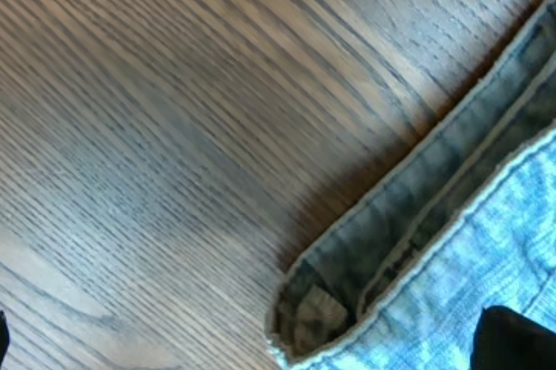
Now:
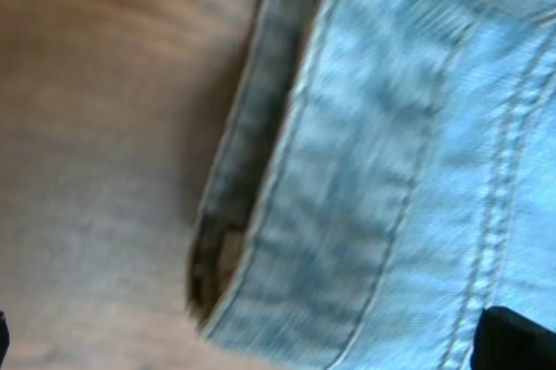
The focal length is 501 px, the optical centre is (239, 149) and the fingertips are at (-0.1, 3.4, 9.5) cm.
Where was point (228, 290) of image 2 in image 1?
[338, 343]
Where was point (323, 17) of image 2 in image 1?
[509, 167]
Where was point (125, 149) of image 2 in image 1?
[265, 181]
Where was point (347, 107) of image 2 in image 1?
[496, 242]
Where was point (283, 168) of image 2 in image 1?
[426, 266]
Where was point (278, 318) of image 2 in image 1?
out of view
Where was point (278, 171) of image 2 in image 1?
[422, 266]
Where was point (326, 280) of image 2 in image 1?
[418, 367]
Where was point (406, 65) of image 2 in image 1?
[551, 229]
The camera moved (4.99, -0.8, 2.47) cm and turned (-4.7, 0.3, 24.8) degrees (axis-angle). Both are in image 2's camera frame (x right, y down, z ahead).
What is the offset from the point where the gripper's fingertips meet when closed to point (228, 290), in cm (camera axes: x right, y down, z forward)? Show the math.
In image 1: (338, 343)
Lens distortion: small
Without the rotation = (338, 343) rotated by (4.7, -0.3, -24.8) degrees = (395, 241)
Parallax in x = 395 - 228 = 167 px
Pixels from centre = 395 - 239 = 156 px
Depth = (focal length * move right - pixels from centre * move ahead) / parallax = (501 * 4.99 - 156 * 2.47) / 167 = (2499.99 - 385.32) / 167 = 2114.67 / 167 = 12.7 cm
Right of the camera = (x - centre x) * depth / focal length = (228 - 239) * 12.7 / 501 = -0.3 cm
Down from the camera = (y - centre y) * depth / focal length = (290 - 149) * 12.7 / 501 = 3.6 cm
From the fingertips = (right, down, depth) - fingertips = (-0.3, 3.6, 12.7) - (-0.1, 3.4, 9.5) = (-0.2, 0.2, 3.2) cm
Would the fingertips close on that exact spot? no
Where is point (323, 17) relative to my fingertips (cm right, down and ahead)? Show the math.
In image 1: (509, 167)
Lens distortion: small
Without the rotation = (509, 167) rotated by (4.7, -0.3, -24.8) degrees = (482, 12)
Parallax in x = 482 - 323 = 159 px
Pixels from centre = 482 - 239 = 243 px
Depth = (focal length * move right - pixels from centre * move ahead) / parallax = (501 * 4.99 - 243 * 2.47) / 159 = (2499.99 - 600.21) / 159 = 1899.78 / 159 = 11.9 cm
Right of the camera = (x - centre x) * depth / focal length = (323 - 239) * 11.9 / 501 = 2.0 cm
Down from the camera = (y - centre y) * depth / focal length = (17 - 149) * 11.9 / 501 = -3.1 cm
From the fingertips = (right, down, depth) - fingertips = (2.0, -3.1, 11.9) - (-0.1, 3.4, 9.5) = (2.1, -6.5, 2.4) cm
Would the fingertips close on that exact spot? no
